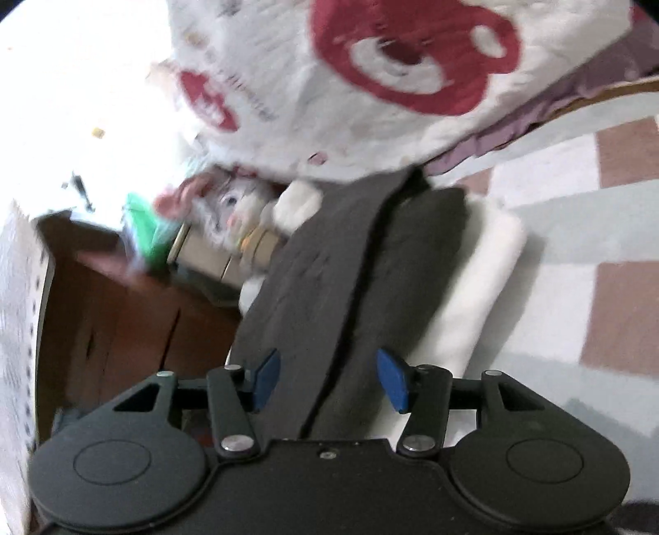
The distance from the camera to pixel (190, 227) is 31.0 inches.
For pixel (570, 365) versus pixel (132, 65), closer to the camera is pixel (570, 365).
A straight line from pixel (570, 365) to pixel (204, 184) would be 29.8 inches long.
